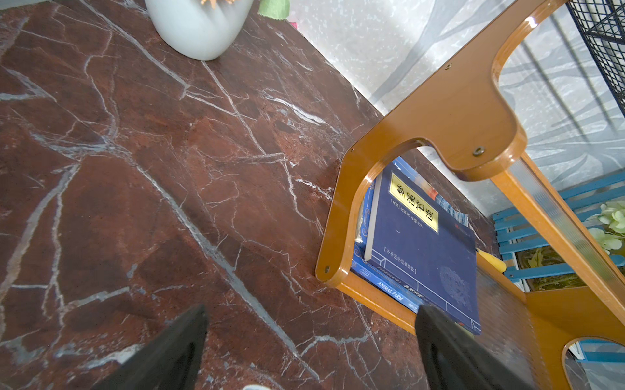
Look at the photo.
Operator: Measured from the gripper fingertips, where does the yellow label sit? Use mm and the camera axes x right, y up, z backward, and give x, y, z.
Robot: (110, 55, -175)
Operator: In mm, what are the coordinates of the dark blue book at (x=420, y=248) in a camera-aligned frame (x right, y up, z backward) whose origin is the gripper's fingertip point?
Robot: (124, -8, -155)
